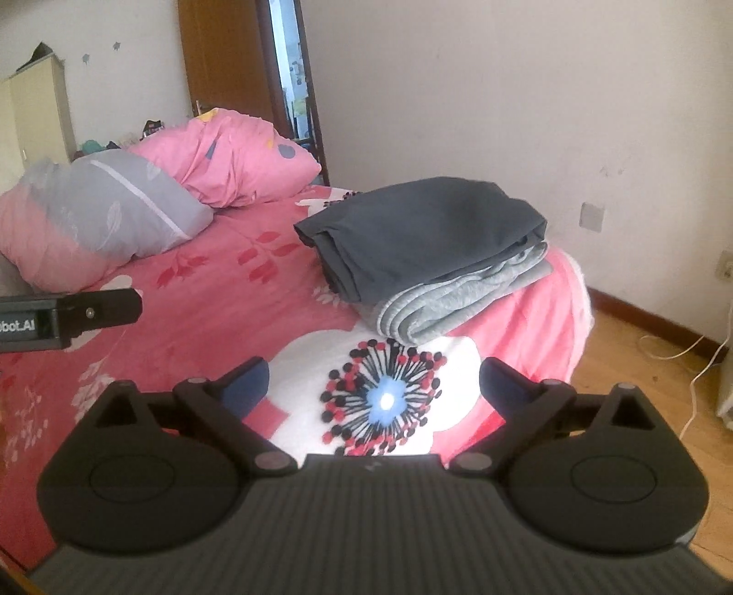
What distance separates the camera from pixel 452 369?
1.115 feet

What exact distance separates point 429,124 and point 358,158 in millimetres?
632

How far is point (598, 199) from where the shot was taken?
37.40 inches

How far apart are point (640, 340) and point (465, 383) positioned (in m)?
0.999

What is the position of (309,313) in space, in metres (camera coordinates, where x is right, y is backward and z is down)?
(-0.073, -0.401, 0.035)

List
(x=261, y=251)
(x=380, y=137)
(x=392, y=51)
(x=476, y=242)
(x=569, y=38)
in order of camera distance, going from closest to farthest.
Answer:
(x=476, y=242), (x=261, y=251), (x=569, y=38), (x=392, y=51), (x=380, y=137)

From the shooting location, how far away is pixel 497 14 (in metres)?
0.905

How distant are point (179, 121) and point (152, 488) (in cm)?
299.4

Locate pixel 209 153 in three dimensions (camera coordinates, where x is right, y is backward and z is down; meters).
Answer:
(-0.400, -0.734, -0.323)

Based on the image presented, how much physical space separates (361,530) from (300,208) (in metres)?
0.774

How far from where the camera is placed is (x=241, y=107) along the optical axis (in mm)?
2322

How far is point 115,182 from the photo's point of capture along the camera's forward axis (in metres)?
0.548

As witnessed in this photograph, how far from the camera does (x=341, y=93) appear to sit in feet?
5.962

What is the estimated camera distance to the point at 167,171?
665 millimetres

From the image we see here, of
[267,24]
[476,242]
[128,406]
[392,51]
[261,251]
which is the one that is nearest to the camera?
[128,406]

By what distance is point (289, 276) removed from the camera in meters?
0.496

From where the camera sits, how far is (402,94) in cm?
147.3

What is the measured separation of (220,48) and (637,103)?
106.41 inches

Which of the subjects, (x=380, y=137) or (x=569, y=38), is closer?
(x=569, y=38)

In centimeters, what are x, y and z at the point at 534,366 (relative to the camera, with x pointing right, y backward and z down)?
(21.1, -39.8, 10.6)

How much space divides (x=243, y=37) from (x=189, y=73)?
0.544 meters

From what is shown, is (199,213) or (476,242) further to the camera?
(199,213)

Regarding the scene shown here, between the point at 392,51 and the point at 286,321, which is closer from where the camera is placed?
the point at 286,321
